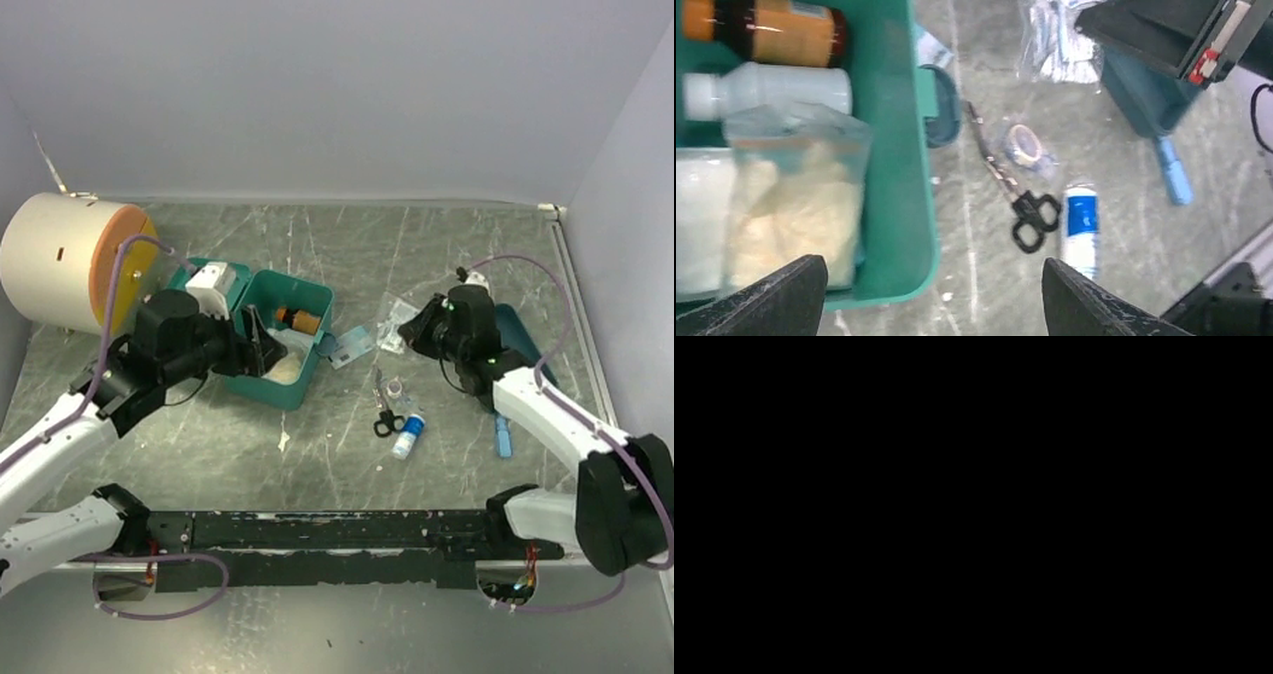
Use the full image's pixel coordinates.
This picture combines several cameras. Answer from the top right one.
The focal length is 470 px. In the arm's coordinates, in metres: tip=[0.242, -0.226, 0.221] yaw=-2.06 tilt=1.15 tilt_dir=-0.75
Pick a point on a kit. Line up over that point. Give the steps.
Kit: pixel (914, 63)
Going straight down, the gripper lands at: (811, 293)
Offset right in the image ≈ 0.020 m
Offset up in the image ≈ 0.118 m
Image right, in the arm's axes = (cos(yaw), sin(yaw)) = (cos(-2.06), sin(-2.06)) = (-0.470, -0.883)
Image up, in the arm's axes = (-sin(yaw), cos(yaw)) = (0.883, -0.470)
Move = offset right × image right + offset up × image up = 0.020 × (-0.470, -0.883) + 0.118 × (0.883, -0.470) = (0.095, -0.073) m
Target = tip + move = (0.242, -0.226) + (0.095, -0.073) = (0.337, -0.299) m
Length of the move = √(0.095² + (-0.073)²) = 0.120 m
Lined up already (within 0.02 m)? 0.120 ≥ 0.02, so no
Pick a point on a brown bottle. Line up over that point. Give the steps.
Brown bottle: pixel (765, 25)
Going straight down, the gripper lands at: (811, 293)
Offset right in the image ≈ -0.050 m
Offset up in the image ≈ 0.164 m
Image right, in the arm's axes = (cos(yaw), sin(yaw)) = (cos(-2.06), sin(-2.06)) = (-0.470, -0.883)
Image up, in the arm's axes = (-sin(yaw), cos(yaw)) = (0.883, -0.470)
Move = offset right × image right + offset up × image up = -0.050 × (-0.470, -0.883) + 0.164 × (0.883, -0.470) = (0.168, -0.033) m
Target = tip + move = (0.242, -0.226) + (0.168, -0.033) = (0.410, -0.259) m
Length of the move = √(0.168² + (-0.033)²) = 0.171 m
Lined up already (within 0.02 m)? 0.171 ≥ 0.02, so no
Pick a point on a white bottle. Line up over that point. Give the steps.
White bottle: pixel (773, 91)
Going straight down, the gripper lands at: (811, 293)
Offset right in the image ≈ -0.042 m
Offset up in the image ≈ 0.122 m
Image right, in the arm's axes = (cos(yaw), sin(yaw)) = (cos(-2.06), sin(-2.06)) = (-0.470, -0.883)
Image up, in the arm's axes = (-sin(yaw), cos(yaw)) = (0.883, -0.470)
Move = offset right × image right + offset up × image up = -0.042 × (-0.470, -0.883) + 0.122 × (0.883, -0.470) = (0.127, -0.020) m
Target = tip + move = (0.242, -0.226) + (0.127, -0.020) = (0.369, -0.246) m
Length of the move = √(0.127² + (-0.020)²) = 0.129 m
Lined up already (within 0.02 m)? 0.129 ≥ 0.02, so no
